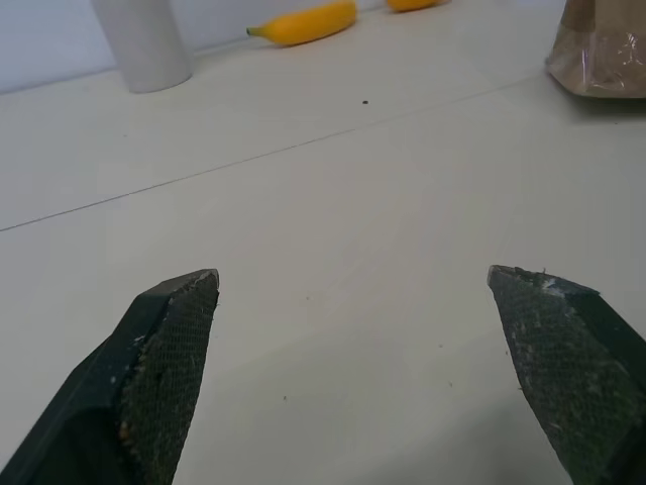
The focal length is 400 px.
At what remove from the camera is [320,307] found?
0.513 ft

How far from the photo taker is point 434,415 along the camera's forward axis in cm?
10.9

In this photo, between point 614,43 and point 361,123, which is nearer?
point 614,43

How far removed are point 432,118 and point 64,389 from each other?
0.278 m

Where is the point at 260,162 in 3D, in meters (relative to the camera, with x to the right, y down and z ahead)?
(-0.041, -0.057, 0.273)

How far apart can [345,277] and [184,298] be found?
0.097 m

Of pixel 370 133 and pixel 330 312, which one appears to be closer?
pixel 330 312

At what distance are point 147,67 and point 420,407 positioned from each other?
46.3 centimetres

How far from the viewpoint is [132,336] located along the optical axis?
66 mm

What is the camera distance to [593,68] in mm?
231

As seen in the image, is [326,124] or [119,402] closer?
[119,402]

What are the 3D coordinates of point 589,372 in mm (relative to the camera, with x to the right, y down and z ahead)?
(45, 21, 65)

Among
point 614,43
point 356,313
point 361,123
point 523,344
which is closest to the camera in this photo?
point 523,344

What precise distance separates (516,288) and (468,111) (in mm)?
231

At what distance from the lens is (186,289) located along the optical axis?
0.084 meters

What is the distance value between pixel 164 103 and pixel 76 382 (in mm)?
410

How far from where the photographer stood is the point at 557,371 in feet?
0.240

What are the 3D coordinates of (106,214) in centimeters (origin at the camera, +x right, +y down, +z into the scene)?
(-13.4, -2.0, 24.9)

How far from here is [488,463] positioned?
92mm

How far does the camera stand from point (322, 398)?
0.390ft

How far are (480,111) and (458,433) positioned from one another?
245 mm

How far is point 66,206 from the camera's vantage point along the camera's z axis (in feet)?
0.870

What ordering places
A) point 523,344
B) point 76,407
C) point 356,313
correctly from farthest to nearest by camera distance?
point 356,313 → point 523,344 → point 76,407
